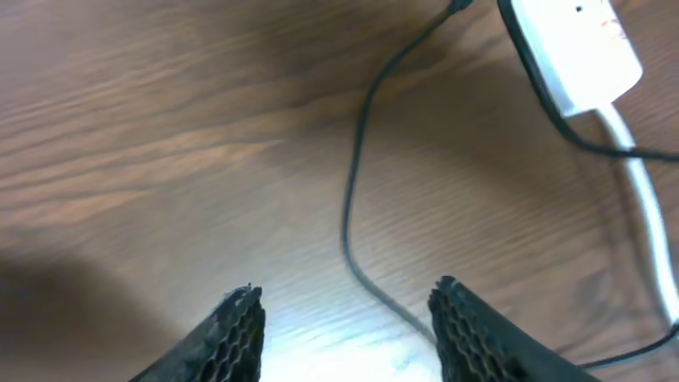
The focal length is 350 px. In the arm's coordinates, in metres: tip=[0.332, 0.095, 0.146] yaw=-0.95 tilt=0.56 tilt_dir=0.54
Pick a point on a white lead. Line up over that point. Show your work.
White lead: pixel (654, 222)
Where the gripper would land: (326, 266)
Gap right in the image ≈ 0.253 m
Gap up in the image ≈ 0.034 m
Image right, in the arm's axes = (cos(yaw), sin(yaw)) = (cos(-0.95), sin(-0.95)) = (0.582, -0.813)
Image up, in the arm's axes = (-sin(yaw), cos(yaw)) = (0.813, 0.582)
Move = gap right × image right + gap up × image up = 0.253 × (0.582, -0.813) + 0.034 × (0.813, 0.582) = (0.175, -0.186) m
Target = tip + move = (0.332, 0.095) + (0.175, -0.186) = (0.507, -0.091) m
Distance to move = √(0.175² + (-0.186)²) = 0.255 m
Lined up before the move (within 0.02 m)? 0.255 ≥ 0.02, so no
